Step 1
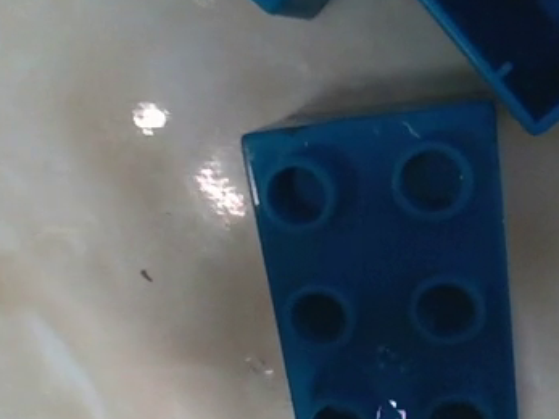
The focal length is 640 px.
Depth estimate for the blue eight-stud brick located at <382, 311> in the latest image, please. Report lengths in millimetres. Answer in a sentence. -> The distance from the camera to the blue eight-stud brick located at <382, 311> in the latest image is 80 mm.
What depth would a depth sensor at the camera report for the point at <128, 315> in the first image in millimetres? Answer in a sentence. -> The point at <128, 315> in the first image lies at roughly 117 mm from the camera.
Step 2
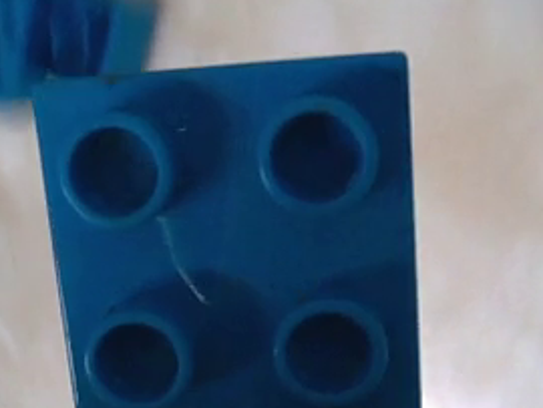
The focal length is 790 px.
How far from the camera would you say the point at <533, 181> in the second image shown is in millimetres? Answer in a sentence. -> The point at <533, 181> in the second image shown has a depth from the camera of 205 mm.
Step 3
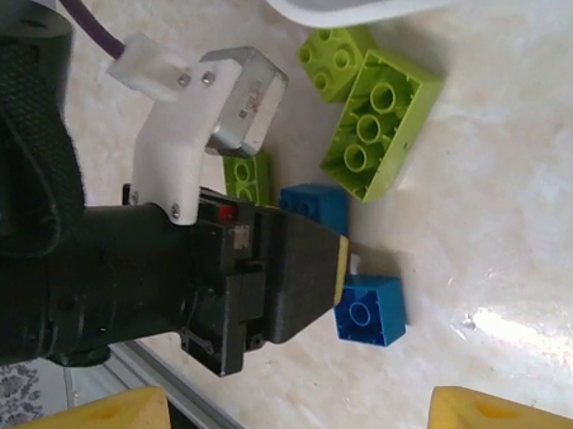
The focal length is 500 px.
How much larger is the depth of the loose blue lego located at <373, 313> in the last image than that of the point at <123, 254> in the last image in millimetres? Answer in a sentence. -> The depth of the loose blue lego located at <373, 313> in the last image exceeds that of the point at <123, 254> in the last image by 71 mm.
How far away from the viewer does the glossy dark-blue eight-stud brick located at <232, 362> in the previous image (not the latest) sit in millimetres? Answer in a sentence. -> The glossy dark-blue eight-stud brick located at <232, 362> in the previous image (not the latest) sits 71 mm from the camera.
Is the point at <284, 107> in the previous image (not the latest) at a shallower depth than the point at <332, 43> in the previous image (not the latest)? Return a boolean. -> true
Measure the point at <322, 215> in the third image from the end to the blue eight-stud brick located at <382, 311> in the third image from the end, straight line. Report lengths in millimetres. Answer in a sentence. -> Taking depth into account, the point at <322, 215> in the third image from the end and the blue eight-stud brick located at <382, 311> in the third image from the end are 15 mm apart.
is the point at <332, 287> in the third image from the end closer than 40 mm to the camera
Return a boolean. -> false
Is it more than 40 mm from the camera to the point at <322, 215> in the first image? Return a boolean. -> true
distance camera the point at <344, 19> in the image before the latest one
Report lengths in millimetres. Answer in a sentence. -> The distance from the camera to the point at <344, 19> in the image before the latest one is 221 mm.
